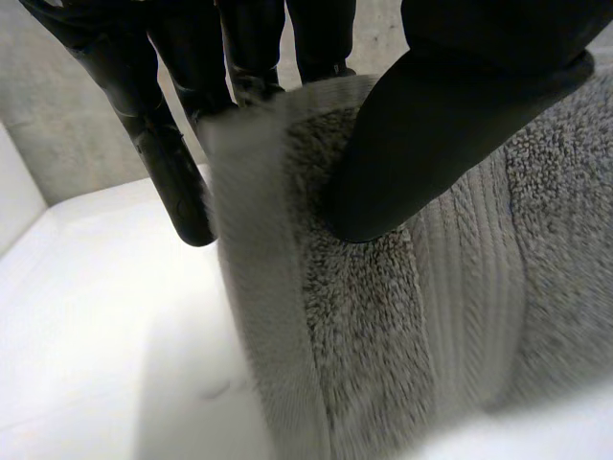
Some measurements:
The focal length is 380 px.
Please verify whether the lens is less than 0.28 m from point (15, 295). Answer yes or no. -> No
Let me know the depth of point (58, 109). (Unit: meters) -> 0.621 m
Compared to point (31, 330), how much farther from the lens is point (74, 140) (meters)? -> 0.321 m
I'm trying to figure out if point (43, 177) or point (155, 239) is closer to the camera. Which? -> Point (155, 239)
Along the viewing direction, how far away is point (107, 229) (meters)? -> 0.505 m
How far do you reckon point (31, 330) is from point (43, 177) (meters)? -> 0.435 m
